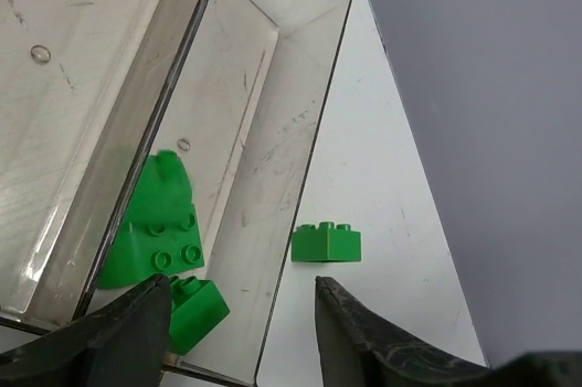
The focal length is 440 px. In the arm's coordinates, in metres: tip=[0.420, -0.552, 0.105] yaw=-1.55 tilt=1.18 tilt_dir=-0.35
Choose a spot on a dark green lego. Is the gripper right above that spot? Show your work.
Dark green lego: at (329, 243)
Spot straight below the gripper: (134, 290)
Error right in the image ≈ 0.107 m
Error up in the image ≈ 0.030 m
Image right, in the arm's axes = (cos(yaw), sin(yaw)) = (cos(-1.55), sin(-1.55)) = (0.021, -1.000)
Image up, in the arm's axes = (-sin(yaw), cos(yaw)) = (1.000, 0.021)
Move = error right × image right + error up × image up = 0.107 × (0.021, -1.000) + 0.030 × (1.000, 0.021) = (0.032, -0.106) m
New position = tip + move = (0.420, -0.552) + (0.032, -0.106) = (0.452, -0.658) m
Length of the move = √(0.032² + (-0.106)²) = 0.111 m
Lined up (within 0.02 m)? 0.111 ≥ 0.02, so no
